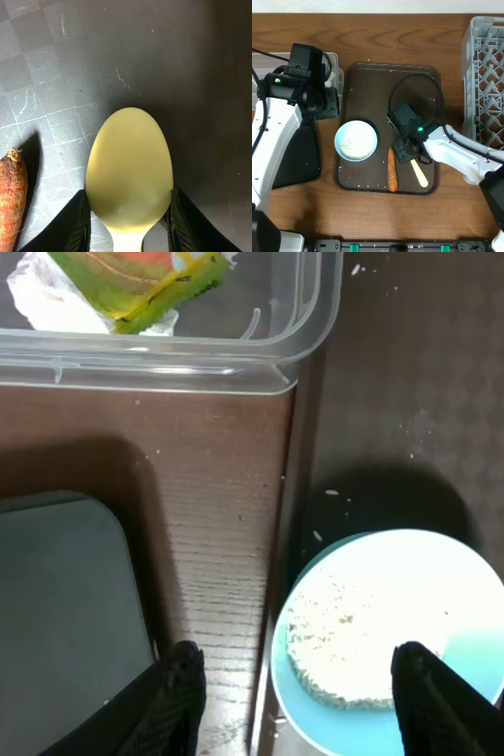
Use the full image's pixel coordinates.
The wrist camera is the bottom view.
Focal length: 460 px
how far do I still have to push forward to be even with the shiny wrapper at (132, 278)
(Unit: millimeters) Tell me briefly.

Still 125 millimeters.

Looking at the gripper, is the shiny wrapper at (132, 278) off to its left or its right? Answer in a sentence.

That's left.

